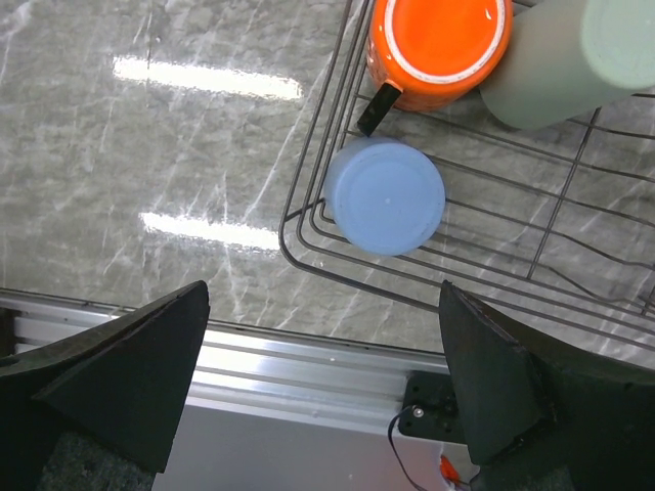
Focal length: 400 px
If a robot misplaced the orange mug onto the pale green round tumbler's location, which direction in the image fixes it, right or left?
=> Left
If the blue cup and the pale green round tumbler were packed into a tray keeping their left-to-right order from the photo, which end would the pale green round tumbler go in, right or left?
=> Right
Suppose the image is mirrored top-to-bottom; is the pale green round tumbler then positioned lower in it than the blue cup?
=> Yes
